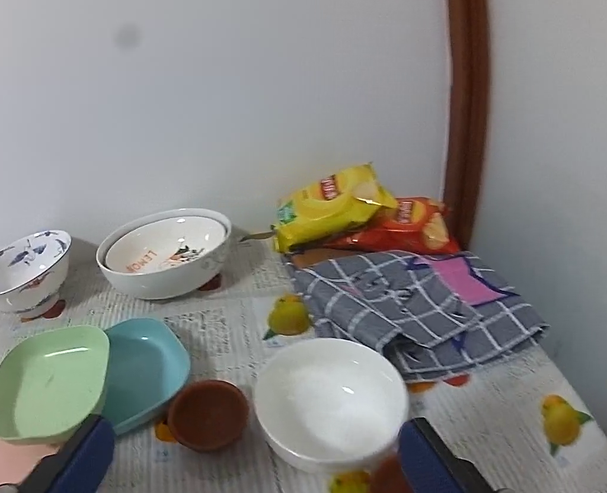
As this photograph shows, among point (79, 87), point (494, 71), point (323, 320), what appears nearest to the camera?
point (323, 320)

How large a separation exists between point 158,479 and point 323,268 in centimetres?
30.0

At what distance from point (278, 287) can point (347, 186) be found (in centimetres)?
17.7

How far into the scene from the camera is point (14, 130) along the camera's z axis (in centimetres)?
43.1

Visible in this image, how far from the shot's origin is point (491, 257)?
64.5cm

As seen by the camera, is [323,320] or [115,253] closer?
[323,320]

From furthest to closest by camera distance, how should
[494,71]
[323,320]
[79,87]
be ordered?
[494,71] > [79,87] > [323,320]

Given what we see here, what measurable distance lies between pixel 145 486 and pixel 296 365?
172 mm

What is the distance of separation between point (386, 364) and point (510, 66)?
1.776 feet

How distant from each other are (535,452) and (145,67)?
68.4 cm

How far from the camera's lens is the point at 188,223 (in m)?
0.562

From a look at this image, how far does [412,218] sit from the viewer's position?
530 mm

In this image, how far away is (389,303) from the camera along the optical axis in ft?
1.342

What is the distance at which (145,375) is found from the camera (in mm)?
345

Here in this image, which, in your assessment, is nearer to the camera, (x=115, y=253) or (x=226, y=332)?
(x=226, y=332)

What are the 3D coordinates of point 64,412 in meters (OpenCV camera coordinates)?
(-0.220, 0.146, 0.259)

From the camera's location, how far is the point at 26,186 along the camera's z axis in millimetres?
477

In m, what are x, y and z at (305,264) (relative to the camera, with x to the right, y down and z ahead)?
(0.003, 0.025, 0.518)

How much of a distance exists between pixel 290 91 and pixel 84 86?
320mm

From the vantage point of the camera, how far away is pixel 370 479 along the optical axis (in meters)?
0.253

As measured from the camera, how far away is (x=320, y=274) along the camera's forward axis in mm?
431

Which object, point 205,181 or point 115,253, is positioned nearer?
point 115,253

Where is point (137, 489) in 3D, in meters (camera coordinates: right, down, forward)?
(-0.137, 0.200, 0.233)
